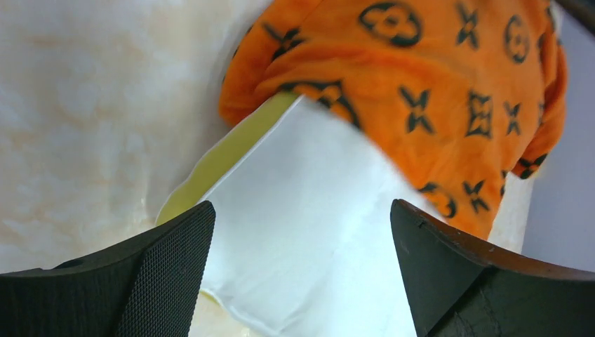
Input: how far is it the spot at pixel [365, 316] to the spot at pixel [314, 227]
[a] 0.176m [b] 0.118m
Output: [b]
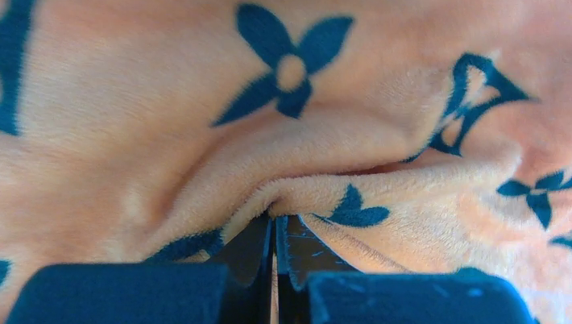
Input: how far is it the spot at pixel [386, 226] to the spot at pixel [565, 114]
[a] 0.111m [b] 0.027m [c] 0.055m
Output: [a]
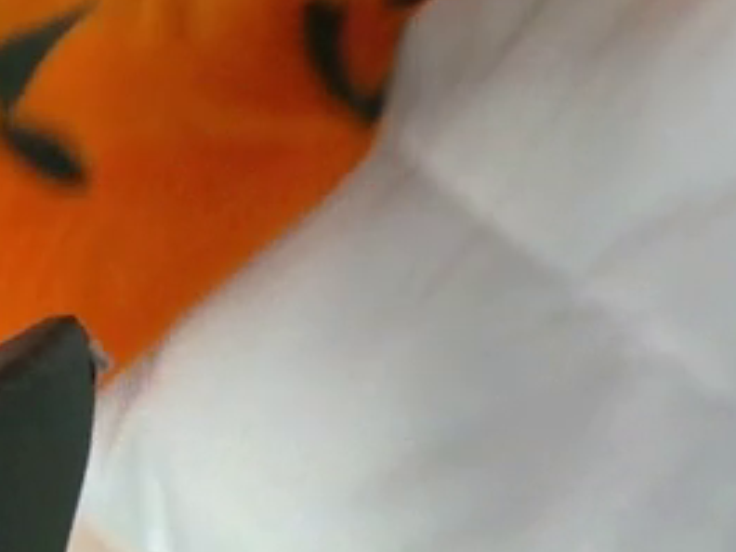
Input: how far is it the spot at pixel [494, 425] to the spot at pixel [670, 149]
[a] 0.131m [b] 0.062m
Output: [b]
